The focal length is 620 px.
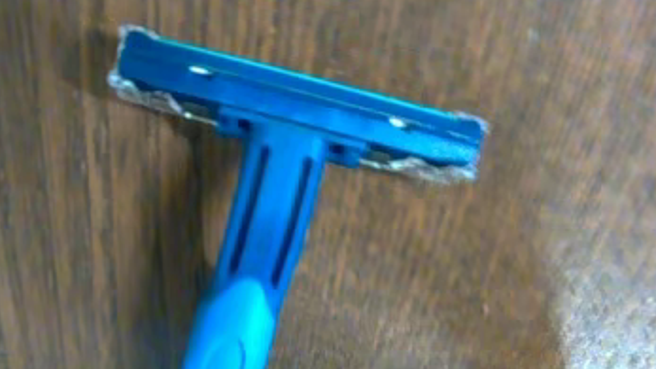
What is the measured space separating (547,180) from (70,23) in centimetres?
6.5

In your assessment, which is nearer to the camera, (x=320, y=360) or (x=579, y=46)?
(x=579, y=46)

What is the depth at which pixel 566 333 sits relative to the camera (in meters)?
0.10

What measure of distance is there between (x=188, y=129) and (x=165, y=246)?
0.02 metres

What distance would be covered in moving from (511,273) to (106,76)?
6.3 centimetres

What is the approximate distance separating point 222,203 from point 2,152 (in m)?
0.03

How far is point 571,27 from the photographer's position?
76 millimetres

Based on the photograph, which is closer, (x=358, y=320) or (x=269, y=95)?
(x=269, y=95)

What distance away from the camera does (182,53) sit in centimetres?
7.0

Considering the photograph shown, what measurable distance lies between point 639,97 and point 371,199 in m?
0.03

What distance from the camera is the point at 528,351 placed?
0.324 ft

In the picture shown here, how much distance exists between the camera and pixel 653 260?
0.300ft

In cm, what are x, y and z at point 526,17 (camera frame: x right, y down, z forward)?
(2.2, -1.9, 7.5)

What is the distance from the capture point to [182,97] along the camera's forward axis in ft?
0.23

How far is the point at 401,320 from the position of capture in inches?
3.78

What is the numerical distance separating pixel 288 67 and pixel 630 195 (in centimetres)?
4.8

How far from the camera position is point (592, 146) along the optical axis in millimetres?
83

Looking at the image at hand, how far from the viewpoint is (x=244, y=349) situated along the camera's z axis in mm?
76

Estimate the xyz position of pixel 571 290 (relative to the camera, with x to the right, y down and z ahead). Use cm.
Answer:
(3.4, 1.5, 9.4)

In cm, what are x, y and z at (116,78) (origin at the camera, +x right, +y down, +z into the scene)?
(-2.5, -1.3, 7.0)

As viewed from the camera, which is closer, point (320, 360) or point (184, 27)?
point (184, 27)
